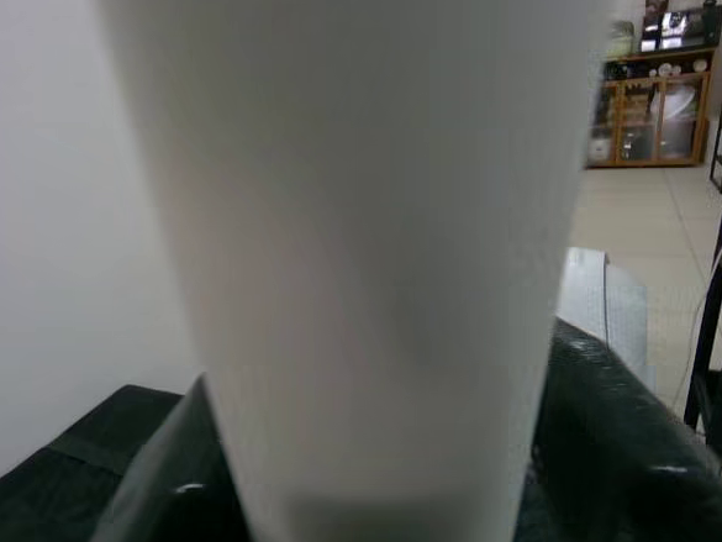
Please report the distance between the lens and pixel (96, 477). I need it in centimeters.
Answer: Roughly 46.2 centimeters.
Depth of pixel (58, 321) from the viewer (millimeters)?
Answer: Roughly 517 millimeters.
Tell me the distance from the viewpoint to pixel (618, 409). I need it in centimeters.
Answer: Roughly 6.3 centimeters.
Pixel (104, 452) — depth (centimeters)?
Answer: Roughly 49.3 centimeters.
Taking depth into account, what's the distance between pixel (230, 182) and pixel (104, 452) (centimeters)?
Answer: Roughly 53.7 centimeters.
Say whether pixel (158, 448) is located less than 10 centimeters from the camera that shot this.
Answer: Yes.
